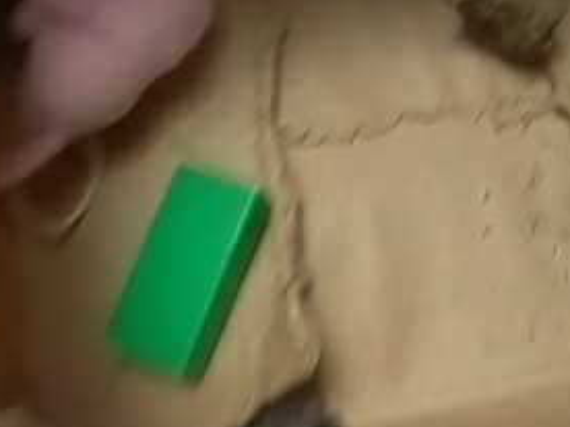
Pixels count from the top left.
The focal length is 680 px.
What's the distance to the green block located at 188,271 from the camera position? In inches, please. about 8.7 inches
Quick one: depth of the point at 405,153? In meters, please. about 0.229 meters
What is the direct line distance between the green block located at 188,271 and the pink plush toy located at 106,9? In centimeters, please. about 8.4 centimeters
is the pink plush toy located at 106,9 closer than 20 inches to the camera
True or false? true
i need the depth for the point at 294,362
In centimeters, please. about 21.7 centimeters
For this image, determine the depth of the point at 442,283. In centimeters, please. about 21.9 centimeters
